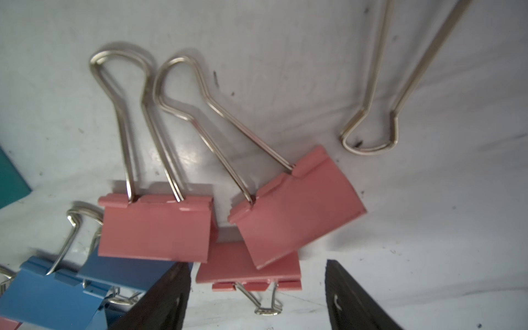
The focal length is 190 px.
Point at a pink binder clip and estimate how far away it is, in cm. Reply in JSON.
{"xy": [230, 271], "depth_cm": 9.0}
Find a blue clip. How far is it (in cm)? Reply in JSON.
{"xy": [44, 300], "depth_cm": 11.8}
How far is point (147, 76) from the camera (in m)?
0.060
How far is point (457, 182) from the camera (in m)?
0.075
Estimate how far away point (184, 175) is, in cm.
8.1
